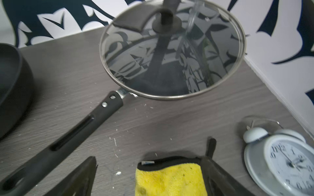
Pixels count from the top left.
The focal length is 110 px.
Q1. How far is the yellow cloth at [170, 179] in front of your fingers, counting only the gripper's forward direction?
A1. 4.6 centimeters

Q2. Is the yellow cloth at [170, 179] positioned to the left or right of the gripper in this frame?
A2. Right

